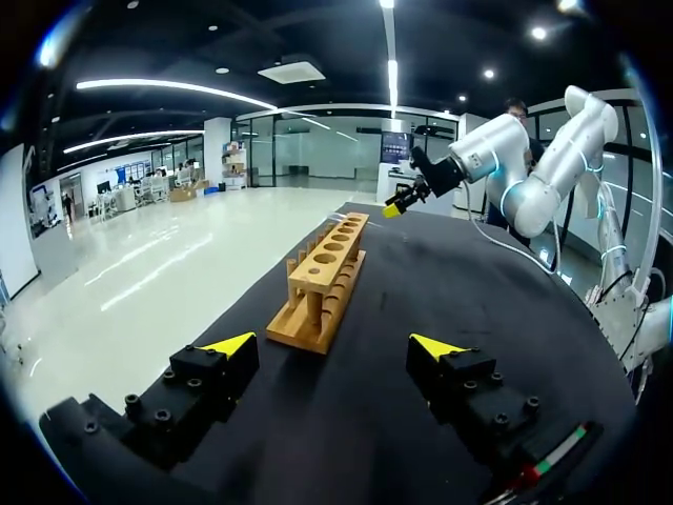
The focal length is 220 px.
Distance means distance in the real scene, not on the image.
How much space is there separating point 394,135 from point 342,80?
1751mm

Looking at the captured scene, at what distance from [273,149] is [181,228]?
3.659 meters

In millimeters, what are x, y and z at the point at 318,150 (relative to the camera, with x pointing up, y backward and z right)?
(2947, -5648, -665)

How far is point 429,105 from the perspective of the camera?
404.2cm

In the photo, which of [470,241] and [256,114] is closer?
[470,241]

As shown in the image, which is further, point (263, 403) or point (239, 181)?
point (239, 181)

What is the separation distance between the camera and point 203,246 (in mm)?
2548

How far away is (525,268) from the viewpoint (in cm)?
41.6

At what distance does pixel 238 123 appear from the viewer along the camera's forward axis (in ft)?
17.521

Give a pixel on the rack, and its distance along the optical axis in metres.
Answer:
(321, 284), 0.182 metres

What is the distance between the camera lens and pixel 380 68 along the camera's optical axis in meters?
2.790

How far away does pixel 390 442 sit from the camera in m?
0.122

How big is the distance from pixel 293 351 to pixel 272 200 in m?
4.920

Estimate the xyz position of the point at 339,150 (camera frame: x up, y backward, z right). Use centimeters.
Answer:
(290.5, -559.4, -7.9)

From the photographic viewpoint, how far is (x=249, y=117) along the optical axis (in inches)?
206.43

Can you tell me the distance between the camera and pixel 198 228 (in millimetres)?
3170

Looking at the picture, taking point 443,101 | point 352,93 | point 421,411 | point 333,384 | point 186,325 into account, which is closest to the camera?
point 421,411

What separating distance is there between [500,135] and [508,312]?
350 millimetres
